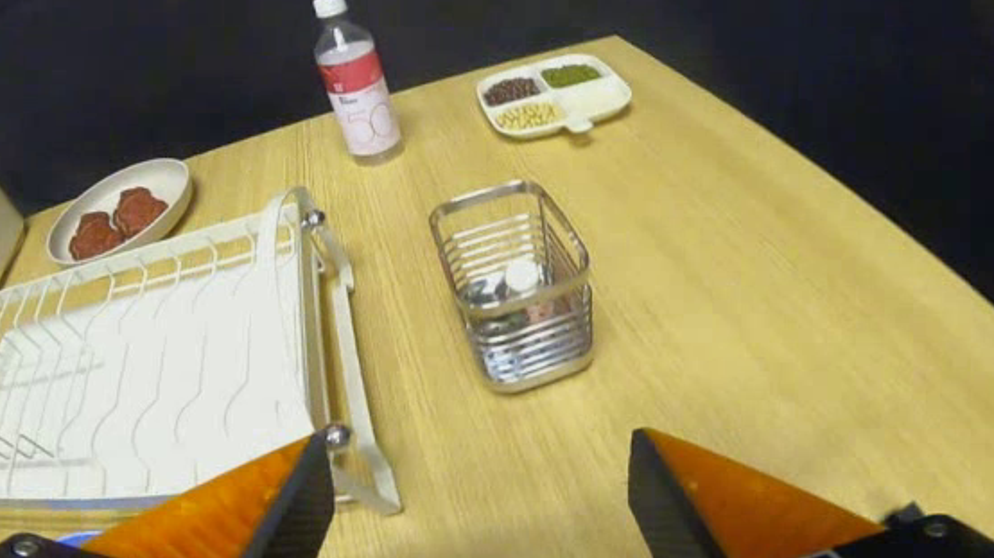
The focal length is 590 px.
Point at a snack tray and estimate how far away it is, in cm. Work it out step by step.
Location: (555, 94)
Edges: (485, 115), (625, 80)
Apparent span = sqrt((625 - 485)^2 + (115 - 80)^2) = 144 px
Real span: about 15.8 cm
Depth = focal length * real span / apparent span = 590 * 15.8 / 144 = 64.7 cm
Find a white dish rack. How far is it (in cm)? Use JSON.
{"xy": [112, 375], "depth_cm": 38.4}
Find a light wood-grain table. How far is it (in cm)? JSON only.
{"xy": [797, 329], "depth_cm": 31.2}
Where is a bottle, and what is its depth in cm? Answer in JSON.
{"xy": [354, 79], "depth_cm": 53.2}
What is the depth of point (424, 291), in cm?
41.5
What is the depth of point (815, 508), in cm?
8.7
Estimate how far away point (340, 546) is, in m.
0.246
